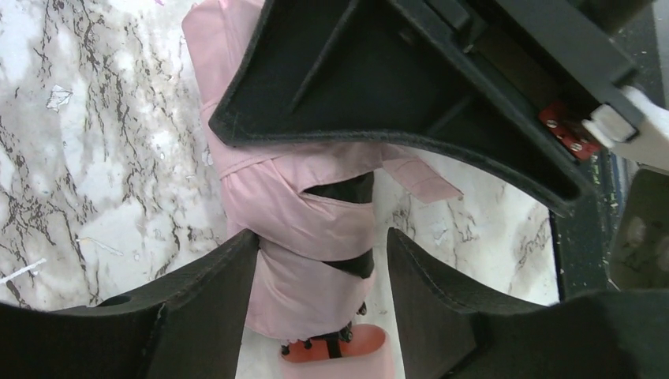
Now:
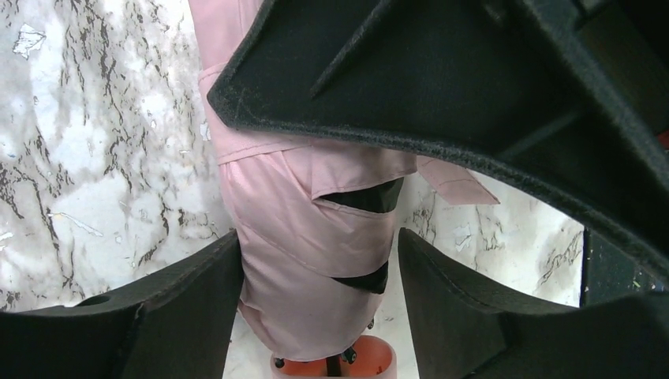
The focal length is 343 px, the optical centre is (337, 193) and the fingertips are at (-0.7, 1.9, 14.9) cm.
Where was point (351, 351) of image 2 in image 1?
[347, 331]
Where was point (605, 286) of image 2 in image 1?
[578, 267]
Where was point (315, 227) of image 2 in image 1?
[303, 217]
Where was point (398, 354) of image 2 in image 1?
[390, 334]
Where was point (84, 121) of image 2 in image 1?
[105, 158]
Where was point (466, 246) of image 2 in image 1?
[444, 240]
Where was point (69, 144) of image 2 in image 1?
[92, 178]
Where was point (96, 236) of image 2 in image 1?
[117, 255]
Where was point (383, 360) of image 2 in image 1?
[377, 339]
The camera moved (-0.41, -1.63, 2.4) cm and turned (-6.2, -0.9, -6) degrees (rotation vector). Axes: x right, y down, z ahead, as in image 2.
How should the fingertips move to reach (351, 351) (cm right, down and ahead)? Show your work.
In image 1: (347, 331)
Lens distortion: small
Without the rotation = (347, 331) rotated by (6.2, 0.9, 6) degrees = (340, 290)
Disparity in y = 290 - 351 = -61 px
Pixels from centre = 290 - 193 = 97 px
Depth = (focal length * move down - pixels from centre * move ahead) / disparity = (343 * (-1.63) - 97 * 2.4) / (-61) = (-559.09 - 232.8) / (-61) = -791.89 / (-61) = 13.0 cm
Right of the camera = (x - centre x) * depth / focal length = (351 - 337) * 13.0 / 343 = 0.5 cm
Down from the camera = (y - centre y) * depth / focal length = (351 - 193) * 13.0 / 343 = 6.0 cm
Offset = (right, down, depth) - fingertips = (0.5, 6.0, 13.0) - (-0.7, 1.9, 14.9) = (1.2, 4.1, -1.9) cm
If I closed now, would that point be between the fingertips? maybe
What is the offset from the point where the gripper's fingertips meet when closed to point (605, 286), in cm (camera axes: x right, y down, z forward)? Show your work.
In image 1: (578, 267)
Lens distortion: small
Without the rotation = (578, 267) rotated by (6.2, 0.9, 6) degrees = (574, 254)
Disparity in y = 254 - 286 = -32 px
Pixels from centre = 254 - 193 = 61 px
Depth = (focal length * move down - pixels from centre * move ahead) / disparity = (343 * (-1.63) - 61 * 2.4) / (-32) = (-559.09 - 146.4) / (-32) = -705.49 / (-32) = 22.0 cm
Right of the camera ≈ 17.4 cm
Down from the camera ≈ 6.1 cm
Offset = (right, down, depth) - fingertips = (17.4, 6.1, 22.0) - (-0.7, 1.9, 14.9) = (18.1, 4.2, 7.1) cm
If I closed now, would that point be between the fingertips? no
